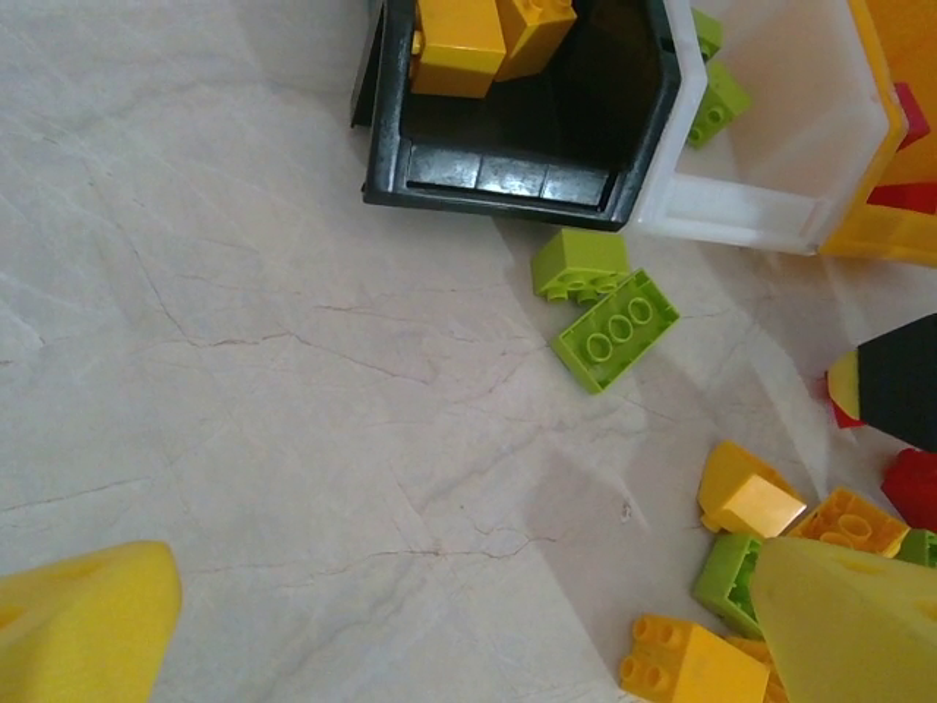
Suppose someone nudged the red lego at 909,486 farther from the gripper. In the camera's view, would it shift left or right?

right

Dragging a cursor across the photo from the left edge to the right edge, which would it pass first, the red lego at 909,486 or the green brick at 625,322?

the green brick

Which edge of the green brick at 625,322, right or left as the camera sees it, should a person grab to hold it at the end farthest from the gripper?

right

